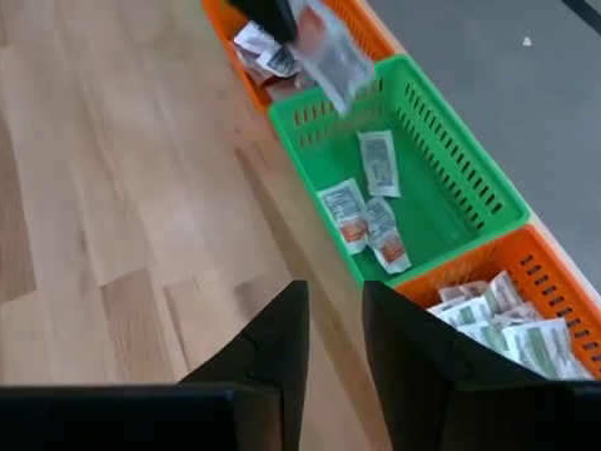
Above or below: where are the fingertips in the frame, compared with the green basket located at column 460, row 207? below
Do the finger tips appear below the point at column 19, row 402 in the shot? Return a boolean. false
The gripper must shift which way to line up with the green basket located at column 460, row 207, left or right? right
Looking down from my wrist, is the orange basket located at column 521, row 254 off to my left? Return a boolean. false
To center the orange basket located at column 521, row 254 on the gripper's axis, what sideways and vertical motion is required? right: 12.3 centimetres / down: 4.8 centimetres
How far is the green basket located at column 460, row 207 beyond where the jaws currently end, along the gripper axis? about 18.3 centimetres
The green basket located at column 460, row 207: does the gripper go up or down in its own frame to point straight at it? down
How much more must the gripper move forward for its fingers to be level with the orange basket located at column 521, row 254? about 12.9 centimetres
